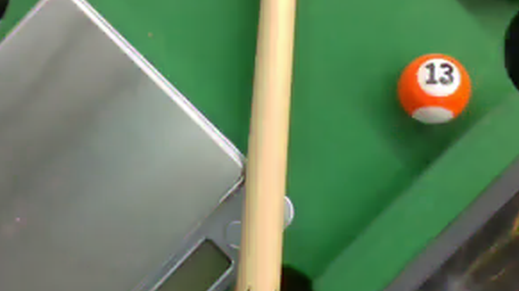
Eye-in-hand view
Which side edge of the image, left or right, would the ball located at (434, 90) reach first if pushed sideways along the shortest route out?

right

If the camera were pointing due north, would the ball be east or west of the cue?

east

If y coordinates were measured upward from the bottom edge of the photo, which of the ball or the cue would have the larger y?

the ball

